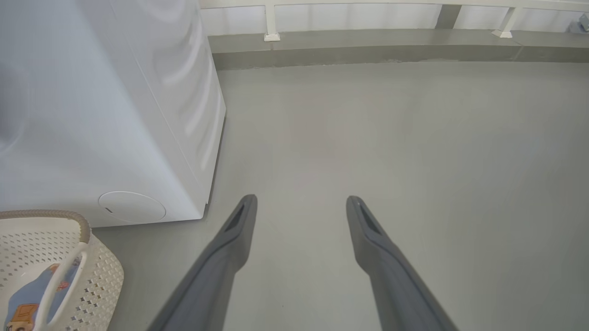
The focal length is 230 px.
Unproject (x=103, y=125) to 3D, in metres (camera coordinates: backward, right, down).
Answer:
(-0.279, -0.235, -0.072)

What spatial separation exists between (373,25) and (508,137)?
835 millimetres

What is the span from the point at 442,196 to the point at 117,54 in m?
0.622

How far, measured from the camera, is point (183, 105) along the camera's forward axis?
0.406 meters

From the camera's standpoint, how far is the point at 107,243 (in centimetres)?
45.4

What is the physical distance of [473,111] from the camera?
728 mm

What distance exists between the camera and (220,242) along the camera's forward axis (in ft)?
0.256

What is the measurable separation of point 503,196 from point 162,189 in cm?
71.9

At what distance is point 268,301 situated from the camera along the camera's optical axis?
380 millimetres

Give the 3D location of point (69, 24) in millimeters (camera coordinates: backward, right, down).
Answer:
(-198, -205, -147)

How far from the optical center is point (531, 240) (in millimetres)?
440

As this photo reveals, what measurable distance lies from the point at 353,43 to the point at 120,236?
3.465 feet

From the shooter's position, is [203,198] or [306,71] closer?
[203,198]

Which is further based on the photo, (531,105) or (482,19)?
(482,19)

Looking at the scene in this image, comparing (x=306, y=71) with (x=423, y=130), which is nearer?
(x=423, y=130)

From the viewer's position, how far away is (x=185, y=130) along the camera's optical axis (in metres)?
0.406

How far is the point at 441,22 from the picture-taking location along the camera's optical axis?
110.9cm

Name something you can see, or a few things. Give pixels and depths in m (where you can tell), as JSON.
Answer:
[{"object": "basket", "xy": [99, 271], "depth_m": 0.336}, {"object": "low white rail", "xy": [368, 3]}]
